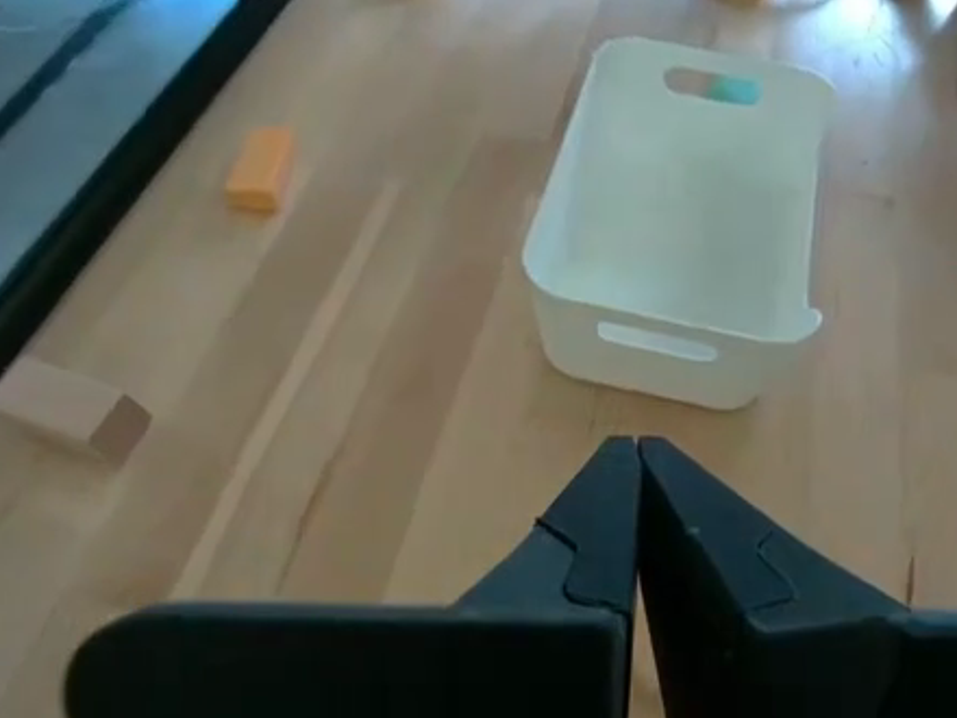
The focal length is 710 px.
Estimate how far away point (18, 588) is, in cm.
31.9
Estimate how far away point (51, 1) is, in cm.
209.1
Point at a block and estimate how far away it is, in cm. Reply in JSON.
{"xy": [68, 407], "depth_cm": 33.8}
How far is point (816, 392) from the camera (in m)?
0.392
